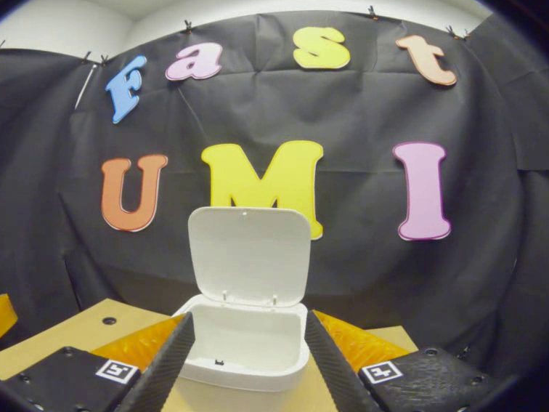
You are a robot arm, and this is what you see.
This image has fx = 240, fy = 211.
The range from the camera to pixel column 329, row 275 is 0.594 m.
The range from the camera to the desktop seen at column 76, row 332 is 0.406 m.
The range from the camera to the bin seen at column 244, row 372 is 0.188 m.
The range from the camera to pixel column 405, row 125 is 0.557 m.
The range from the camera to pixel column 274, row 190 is 0.631 m.
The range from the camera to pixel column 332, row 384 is 0.075 m.
